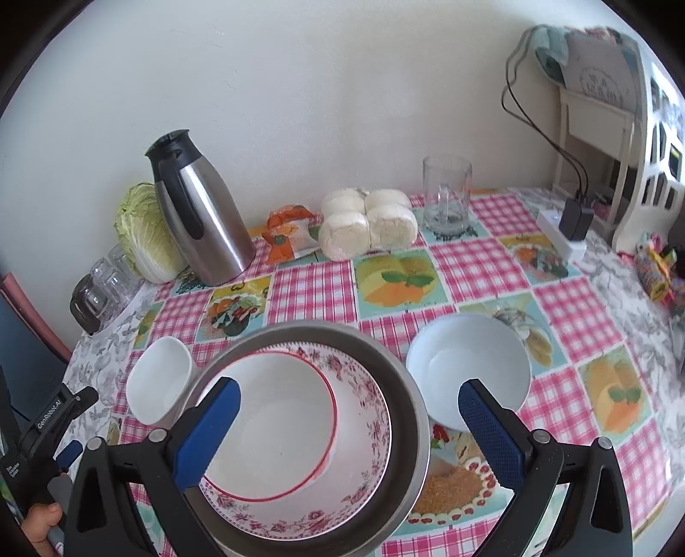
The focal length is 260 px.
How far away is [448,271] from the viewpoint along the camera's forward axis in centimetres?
35.0

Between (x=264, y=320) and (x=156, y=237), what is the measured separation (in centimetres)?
28.4

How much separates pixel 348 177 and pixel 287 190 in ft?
0.44

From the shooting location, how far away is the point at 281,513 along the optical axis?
15.5 centimetres

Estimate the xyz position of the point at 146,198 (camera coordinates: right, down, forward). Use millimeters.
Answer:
(-363, -189, 346)

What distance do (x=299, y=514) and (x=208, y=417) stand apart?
146 mm

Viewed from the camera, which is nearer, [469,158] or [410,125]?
[410,125]

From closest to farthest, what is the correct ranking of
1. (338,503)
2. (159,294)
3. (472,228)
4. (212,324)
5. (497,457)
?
(497,457)
(338,503)
(212,324)
(472,228)
(159,294)

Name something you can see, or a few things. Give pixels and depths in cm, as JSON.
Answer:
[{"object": "bench", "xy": [480, 266], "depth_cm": 34.6}, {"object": "large stainless-steel basin", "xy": [411, 411], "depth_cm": 18.3}, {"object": "pale blue round bowl", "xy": [467, 369], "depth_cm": 23.1}, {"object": "wide floral-rimmed plate", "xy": [368, 463], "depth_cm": 17.6}, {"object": "red-rimmed white bowl", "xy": [278, 424], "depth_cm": 20.9}]

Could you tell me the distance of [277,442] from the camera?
0.652 feet

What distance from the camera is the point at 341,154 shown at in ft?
1.58

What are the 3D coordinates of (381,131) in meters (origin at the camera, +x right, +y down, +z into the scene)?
(0.069, -0.347, 0.450)

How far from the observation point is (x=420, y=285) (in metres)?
0.34

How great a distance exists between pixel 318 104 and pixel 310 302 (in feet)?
1.26

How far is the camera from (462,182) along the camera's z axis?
34.6 cm

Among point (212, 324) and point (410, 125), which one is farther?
point (410, 125)

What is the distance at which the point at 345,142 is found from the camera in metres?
0.46

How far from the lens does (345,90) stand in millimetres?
383
